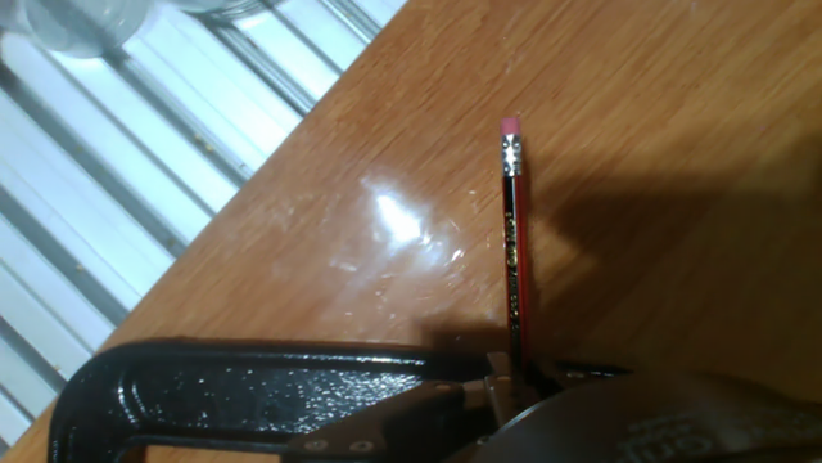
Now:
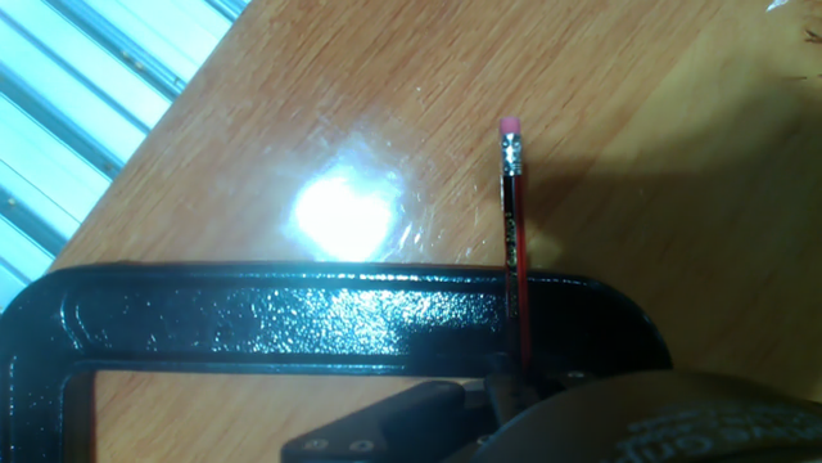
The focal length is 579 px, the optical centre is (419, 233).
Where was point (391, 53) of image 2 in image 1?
[449, 157]
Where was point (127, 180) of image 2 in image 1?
[189, 260]
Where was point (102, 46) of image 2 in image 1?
[175, 131]
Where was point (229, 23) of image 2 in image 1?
[299, 118]
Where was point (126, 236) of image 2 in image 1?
[184, 312]
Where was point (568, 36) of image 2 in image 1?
[622, 152]
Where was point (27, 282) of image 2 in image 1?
[89, 351]
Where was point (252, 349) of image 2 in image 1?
[297, 429]
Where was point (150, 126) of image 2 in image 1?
[215, 210]
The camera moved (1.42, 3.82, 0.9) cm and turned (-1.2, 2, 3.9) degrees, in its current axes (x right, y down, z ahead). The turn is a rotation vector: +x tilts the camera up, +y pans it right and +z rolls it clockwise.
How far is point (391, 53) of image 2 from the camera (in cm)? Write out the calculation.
In image 1: (449, 157)
Lens distortion: small
Corrected for the turn = (449, 157) rotated by (1.2, -2, -3.9) degrees = (423, 144)
Parallax in y = 144 - 53 = 91 px
Pixels from centre = 144 - 233 = -89 px
Depth = (focal length * move down - pixels from centre * move ahead) / parallax = (579 * 3.82 - (-89) * 0.9) / 91 = (2211.78 - (-80.1)) / 91 = 2291.88 / 91 = 25.2 cm
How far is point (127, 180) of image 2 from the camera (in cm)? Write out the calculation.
In image 1: (189, 260)
Lens distortion: small
Corrected for the turn = (189, 260) rotated by (1.2, -2, -3.9) degrees = (168, 265)
Parallax in y = 265 - 180 = 85 px
Pixels from centre = 265 - 233 = 32 px
Depth = (focal length * move down - pixels from centre * move ahead) / parallax = (579 * 3.82 - 32 * 0.9) / 85 = (2211.78 - 28.8) / 85 = 2182.98 / 85 = 25.7 cm
